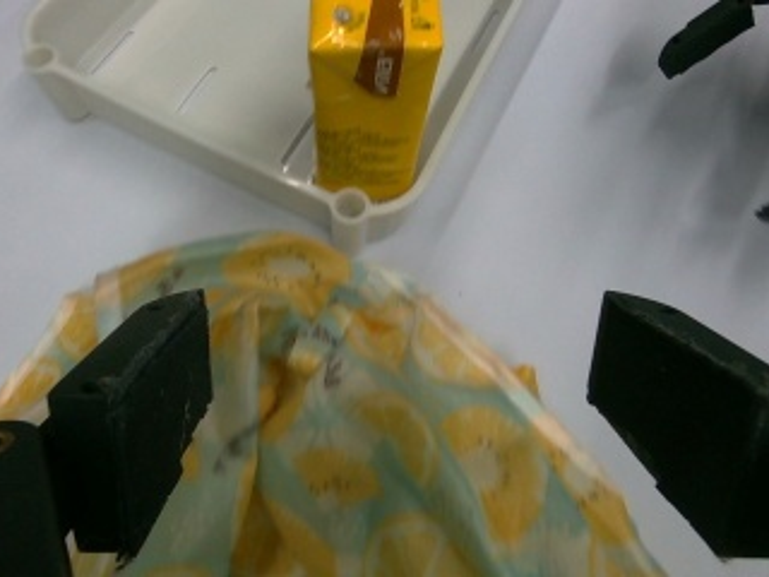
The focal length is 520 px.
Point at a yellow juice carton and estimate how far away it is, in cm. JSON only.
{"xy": [376, 90], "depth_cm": 17.3}
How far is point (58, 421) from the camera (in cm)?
6.4
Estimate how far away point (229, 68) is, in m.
0.282
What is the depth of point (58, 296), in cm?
23.6
